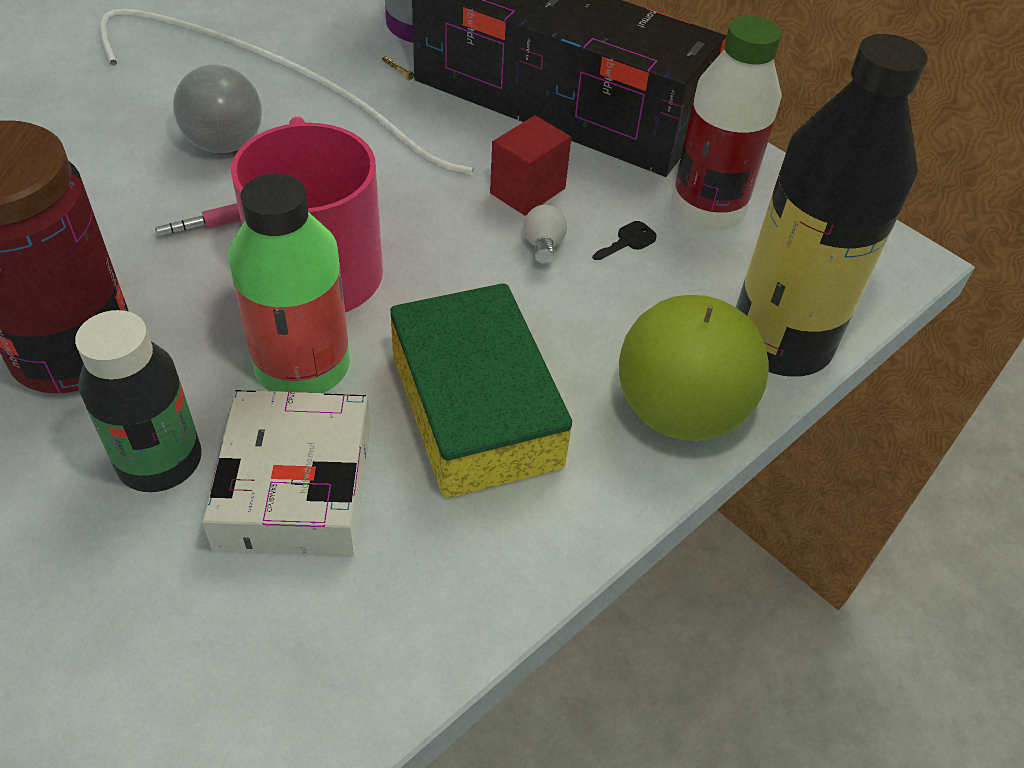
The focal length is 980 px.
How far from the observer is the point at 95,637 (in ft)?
1.456

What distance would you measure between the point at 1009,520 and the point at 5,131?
4.914 ft

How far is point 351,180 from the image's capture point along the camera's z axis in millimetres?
583

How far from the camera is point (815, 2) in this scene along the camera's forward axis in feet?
3.080

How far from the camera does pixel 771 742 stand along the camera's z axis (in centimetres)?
127.8

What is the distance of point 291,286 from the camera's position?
1.553ft

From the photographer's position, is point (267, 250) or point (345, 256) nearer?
point (267, 250)

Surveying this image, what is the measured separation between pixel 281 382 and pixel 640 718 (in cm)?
92.8

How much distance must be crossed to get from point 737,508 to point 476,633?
42.08 inches

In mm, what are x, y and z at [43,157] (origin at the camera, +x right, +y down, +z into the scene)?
(-214, -104, 450)

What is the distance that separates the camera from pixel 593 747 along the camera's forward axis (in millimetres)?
1262

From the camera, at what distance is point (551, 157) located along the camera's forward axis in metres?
0.625

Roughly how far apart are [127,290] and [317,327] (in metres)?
0.154

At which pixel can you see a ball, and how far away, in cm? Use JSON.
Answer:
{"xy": [217, 108], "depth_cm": 62.6}

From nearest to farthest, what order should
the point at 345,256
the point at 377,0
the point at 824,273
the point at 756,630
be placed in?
1. the point at 824,273
2. the point at 345,256
3. the point at 377,0
4. the point at 756,630

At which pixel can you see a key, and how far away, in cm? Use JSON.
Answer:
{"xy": [630, 239], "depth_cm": 62.9}

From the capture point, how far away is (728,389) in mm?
483

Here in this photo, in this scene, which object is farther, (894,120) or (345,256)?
(345,256)

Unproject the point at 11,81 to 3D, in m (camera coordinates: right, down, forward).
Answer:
(-0.361, -0.218, 0.708)
